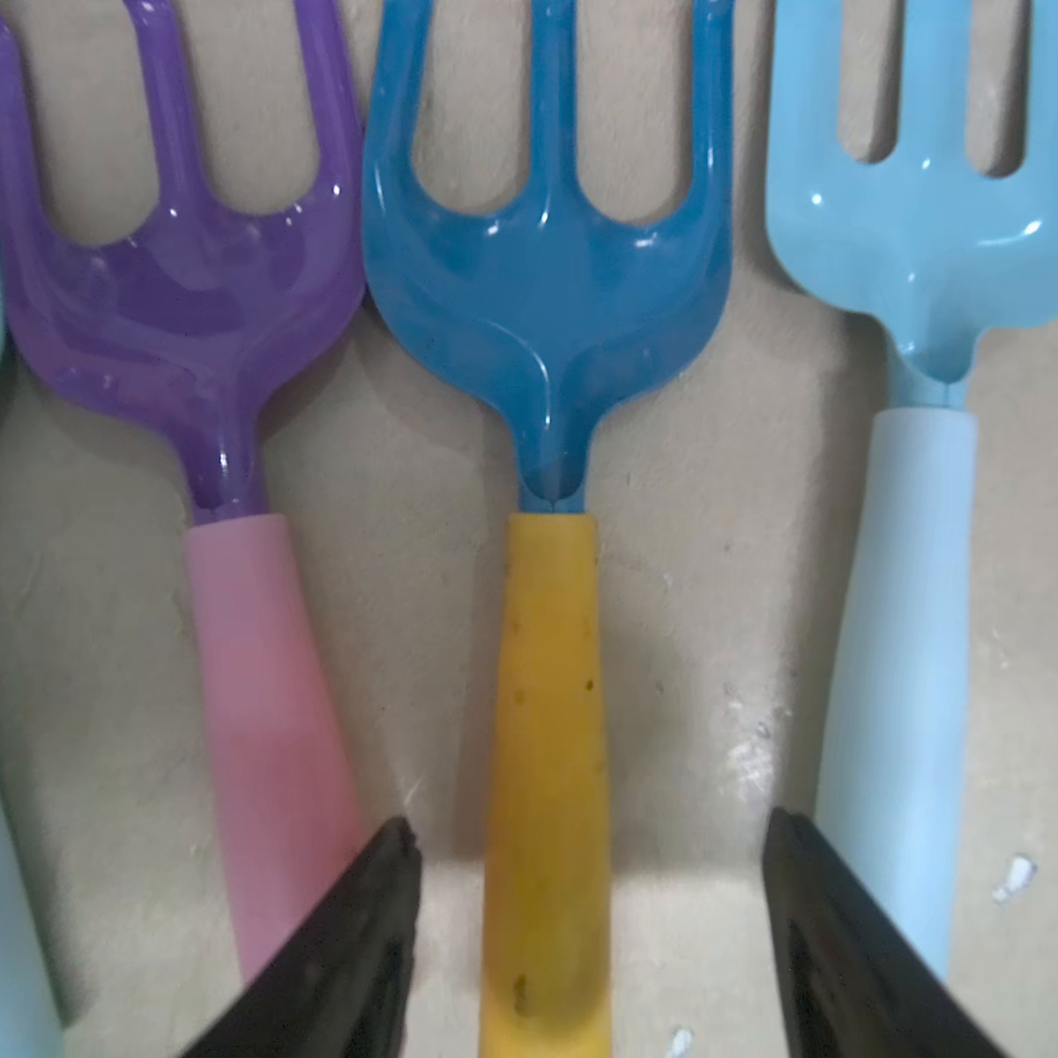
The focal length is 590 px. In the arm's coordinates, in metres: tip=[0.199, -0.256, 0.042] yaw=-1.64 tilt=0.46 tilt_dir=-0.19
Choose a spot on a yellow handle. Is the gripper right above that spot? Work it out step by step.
Yellow handle: at (546, 1016)
Spot straight below the gripper: (597, 824)
Gap right in the image ≈ -0.009 m
Gap up in the image ≈ -0.028 m
Image right, in the arm's axes = (cos(yaw), sin(yaw)) = (cos(-1.64), sin(-1.64)) = (-0.069, -0.998)
Image up, in the arm's axes = (-sin(yaw), cos(yaw)) = (0.998, -0.069)
Move = gap right × image right + gap up × image up = -0.009 × (-0.069, -0.998) + (-0.028) × (0.998, -0.069) = (-0.027, 0.011) m
Goal = tip + move = (0.199, -0.256) + (-0.027, 0.011) = (0.172, -0.245) m
Length of the move = √((-0.027)² + 0.011²) = 0.029 m
Lined up (within 0.02 m)? 0.029 ≥ 0.02, so no
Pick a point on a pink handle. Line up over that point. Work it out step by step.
Pink handle: at (293, 835)
Spot straight below the gripper: (597, 824)
Gap right in the image ≈ -0.053 m
Gap up in the image ≈ -0.002 m
Image right, in the arm's axes = (cos(yaw), sin(yaw)) = (cos(-1.64), sin(-1.64)) = (-0.069, -0.998)
Image up, in the arm's axes = (-sin(yaw), cos(yaw)) = (0.998, -0.069)
Move = gap right × image right + gap up × image up = -0.053 × (-0.069, -0.998) + (-0.002) × (0.998, -0.069) = (0.002, 0.053) m
Goal = tip + move = (0.199, -0.256) + (0.002, 0.053) = (0.201, -0.203) m
Length of the move = √(0.002² + 0.053²) = 0.053 m
Lined up to begin with (within 0.02 m)? 0.053 ≥ 0.02, so no
